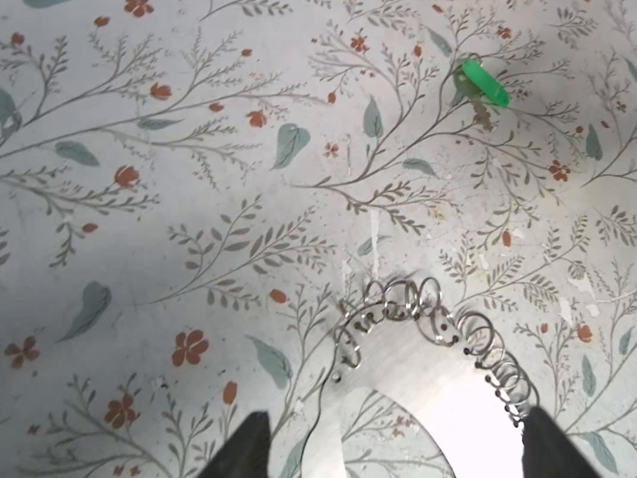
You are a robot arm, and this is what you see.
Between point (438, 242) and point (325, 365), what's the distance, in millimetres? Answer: 100
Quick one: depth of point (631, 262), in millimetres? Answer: 271
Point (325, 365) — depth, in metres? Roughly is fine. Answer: 0.23
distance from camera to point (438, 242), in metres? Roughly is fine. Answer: 0.25
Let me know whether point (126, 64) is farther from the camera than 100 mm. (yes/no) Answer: Yes
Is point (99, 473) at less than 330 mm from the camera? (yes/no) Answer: Yes
